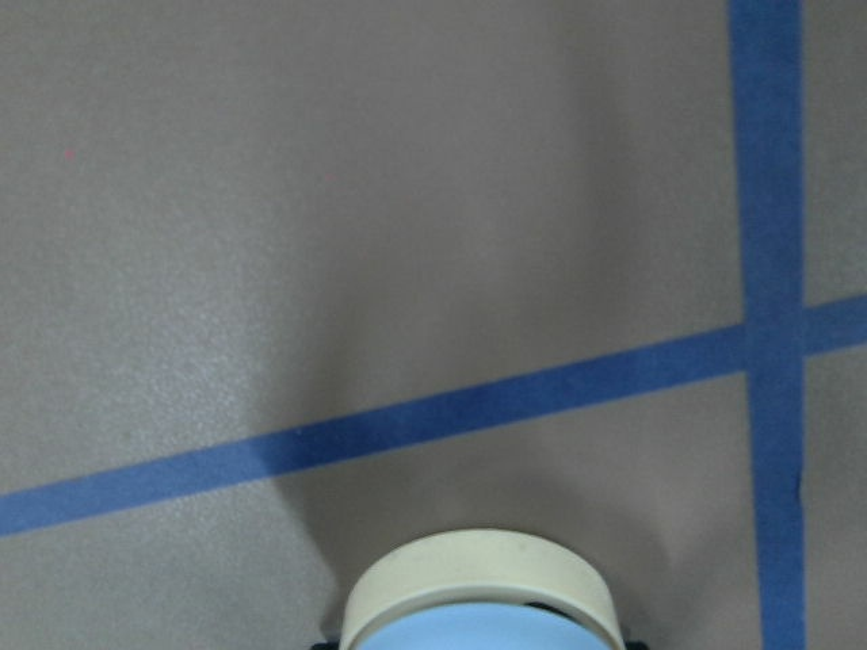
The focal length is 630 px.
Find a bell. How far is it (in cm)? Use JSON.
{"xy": [477, 597], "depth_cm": 11.9}
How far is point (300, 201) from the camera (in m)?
0.10
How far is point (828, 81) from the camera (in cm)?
9.7
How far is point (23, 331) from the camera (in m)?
0.12
